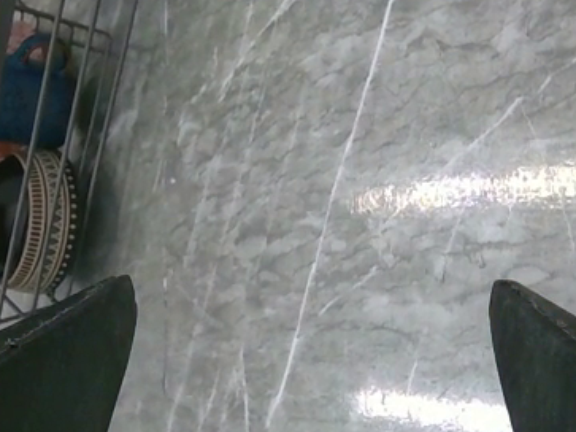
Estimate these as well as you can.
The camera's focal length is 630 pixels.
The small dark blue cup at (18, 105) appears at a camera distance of 448 millimeters.
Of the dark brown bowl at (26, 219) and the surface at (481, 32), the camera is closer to the surface at (481, 32).
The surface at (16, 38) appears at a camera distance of 511 millimeters.
